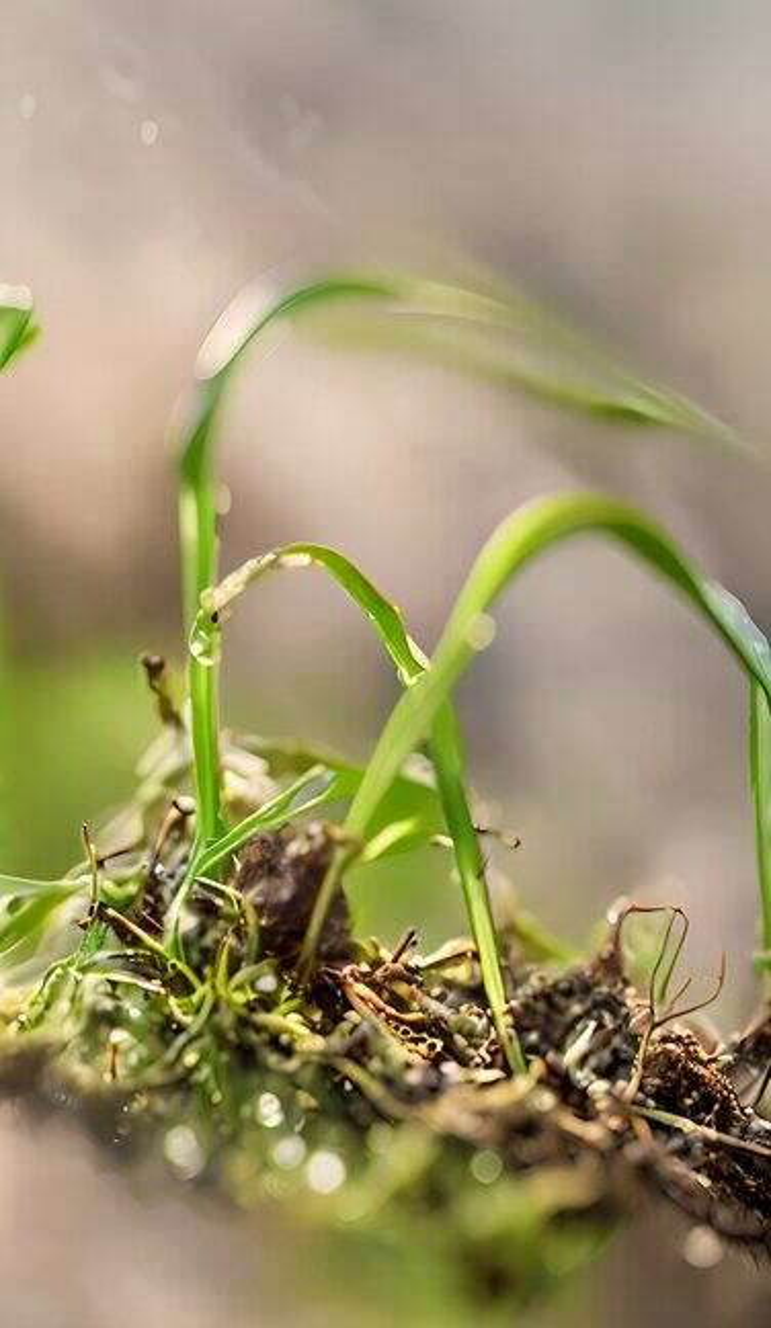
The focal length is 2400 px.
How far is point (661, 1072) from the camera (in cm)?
17.3
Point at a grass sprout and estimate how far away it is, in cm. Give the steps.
Pixel: (437, 744)
Edge pixels: (286, 548), (523, 1068)
Size in the image = √((523 − 286)² + (1068 − 548)²) = 571 px
Physical size ≈ 4.0 cm
Depth = focal length × physical size / size in the image = 2400 × 4.0 / 571 = 16.8 cm
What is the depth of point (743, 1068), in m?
0.18
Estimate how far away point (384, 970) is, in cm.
17.2
